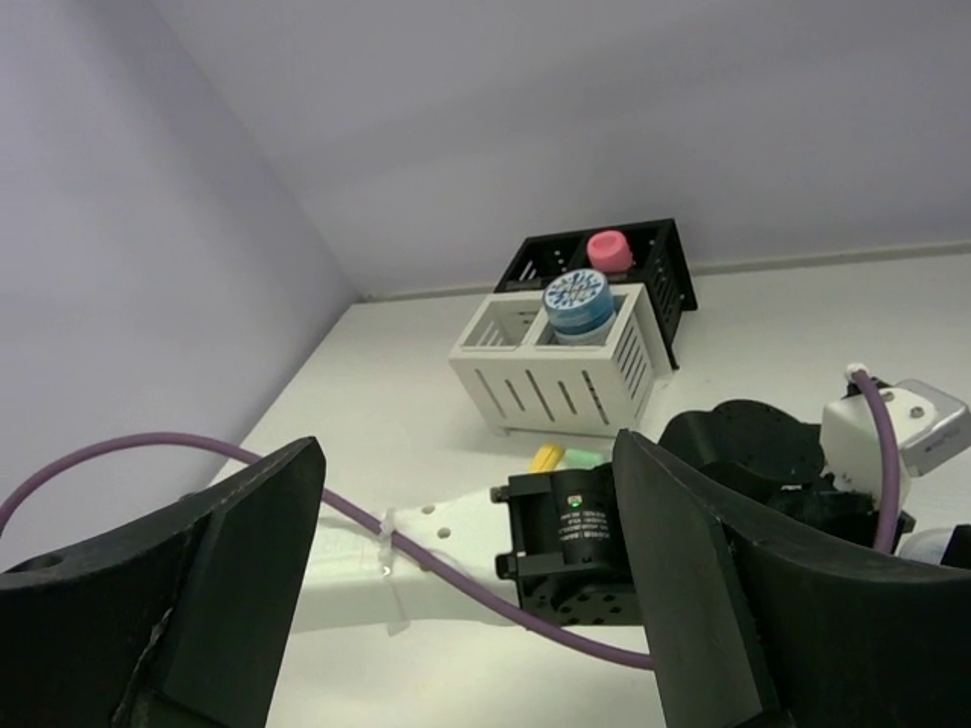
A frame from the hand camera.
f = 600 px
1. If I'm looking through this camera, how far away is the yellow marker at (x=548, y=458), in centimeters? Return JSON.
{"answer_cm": 63.1}
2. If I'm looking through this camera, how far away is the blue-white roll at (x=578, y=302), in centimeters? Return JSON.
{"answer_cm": 54.3}
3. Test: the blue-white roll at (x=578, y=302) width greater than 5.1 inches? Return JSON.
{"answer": false}
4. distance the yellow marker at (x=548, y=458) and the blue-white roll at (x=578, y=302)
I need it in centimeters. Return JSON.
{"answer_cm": 17.9}
